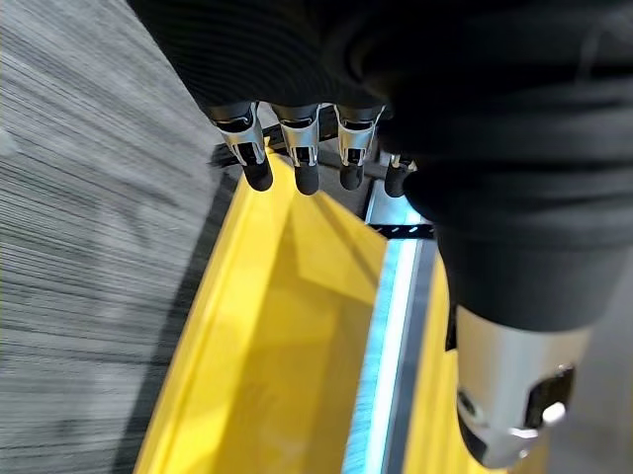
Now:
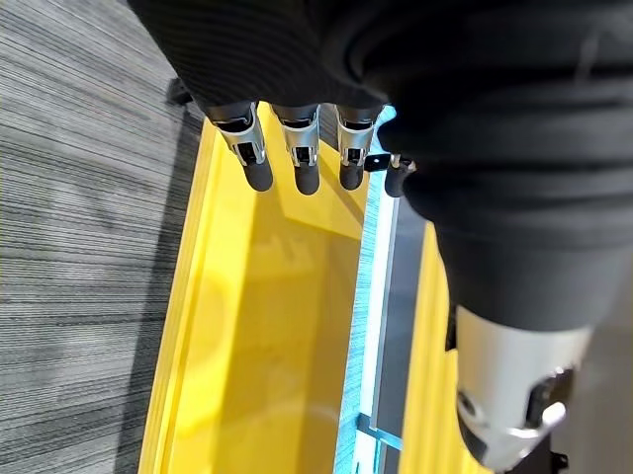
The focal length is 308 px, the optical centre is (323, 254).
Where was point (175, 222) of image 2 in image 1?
[197, 269]
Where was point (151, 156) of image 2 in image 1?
[187, 208]
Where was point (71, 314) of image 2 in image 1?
[86, 350]
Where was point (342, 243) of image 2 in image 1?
[354, 304]
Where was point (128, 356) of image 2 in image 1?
[128, 399]
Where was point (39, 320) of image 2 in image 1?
[54, 352]
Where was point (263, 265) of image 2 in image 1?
[274, 320]
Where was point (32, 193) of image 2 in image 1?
[76, 232]
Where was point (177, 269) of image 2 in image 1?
[193, 316]
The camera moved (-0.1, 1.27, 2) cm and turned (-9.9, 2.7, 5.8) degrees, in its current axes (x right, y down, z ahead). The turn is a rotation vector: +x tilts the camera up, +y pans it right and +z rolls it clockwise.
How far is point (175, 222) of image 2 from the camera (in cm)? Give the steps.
Same point in image 1: (197, 269)
Lens distortion: small
With the camera's turn undone = (197, 269) rotated by (9.9, -2.7, -5.8) degrees = (179, 229)
Disparity in y = 229 - 222 = 7 px, too small to triangulate
Depth ≈ 63.4 cm
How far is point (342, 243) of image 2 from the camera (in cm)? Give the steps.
Same point in image 1: (354, 304)
Lens distortion: small
With the camera's turn undone = (354, 304) rotated by (9.9, -2.7, -5.8) degrees = (341, 248)
Disparity in y = 248 - 243 = 5 px, too small to triangulate
Depth ≈ 78.8 cm
